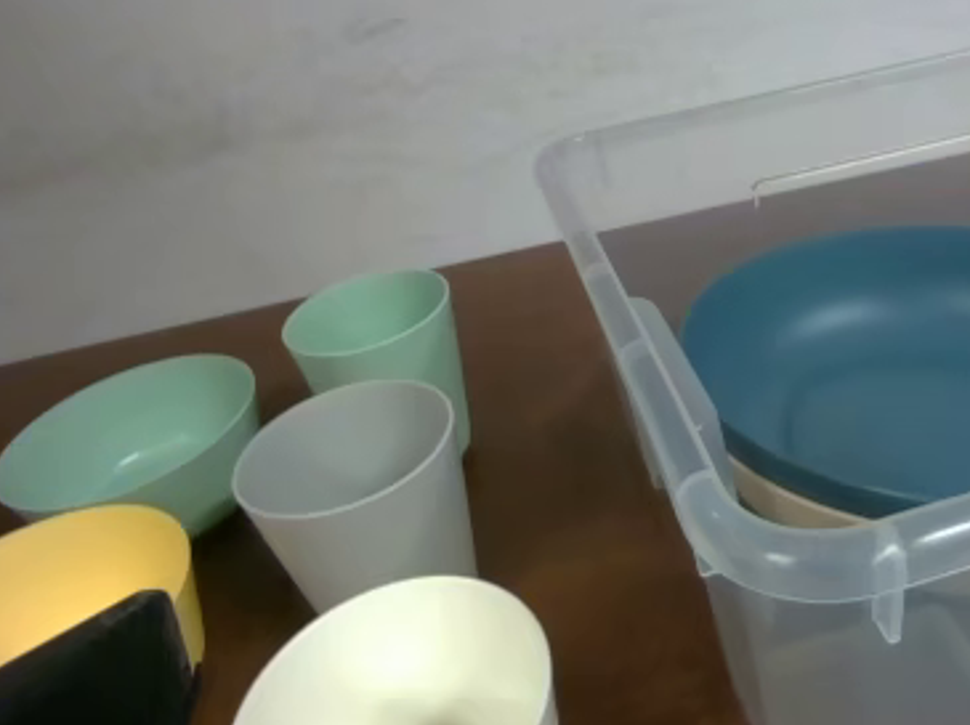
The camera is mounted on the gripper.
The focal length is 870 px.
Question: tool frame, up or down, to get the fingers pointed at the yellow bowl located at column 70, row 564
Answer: down

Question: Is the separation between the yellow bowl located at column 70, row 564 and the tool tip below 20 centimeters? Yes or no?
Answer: no

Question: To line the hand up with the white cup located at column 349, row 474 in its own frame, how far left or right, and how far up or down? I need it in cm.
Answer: 10.0 centimeters to the left / 12.4 centimeters down

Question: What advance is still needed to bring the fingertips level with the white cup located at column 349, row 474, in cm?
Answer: around 20.2 centimeters

